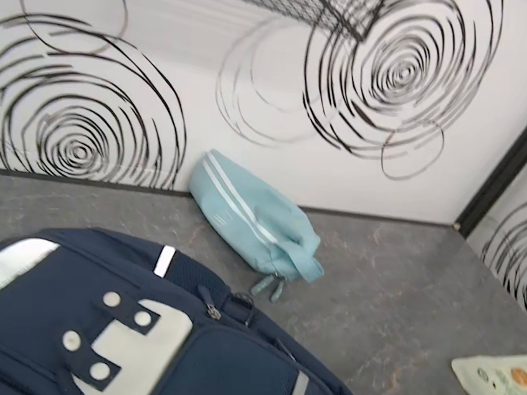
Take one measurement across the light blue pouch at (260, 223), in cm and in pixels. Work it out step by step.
True size ≈ 21.7 cm
Edges: (215, 151), (295, 279)
Size in pixels = sqrt((295 - 215)^2 + (279 - 151)^2) = 151 px
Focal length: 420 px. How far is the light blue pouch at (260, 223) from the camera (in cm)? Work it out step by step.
Distance from the camera = focal length * true size / size in pixels = 420 * 21.7 / 151 = 60.4 cm
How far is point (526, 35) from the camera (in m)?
0.658
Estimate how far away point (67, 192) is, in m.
0.565
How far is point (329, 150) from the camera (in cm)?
71.1
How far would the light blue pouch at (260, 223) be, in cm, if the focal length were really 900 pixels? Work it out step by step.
Distance from the camera = focal length * true size / size in pixels = 900 * 21.7 / 151 = 129.3 cm
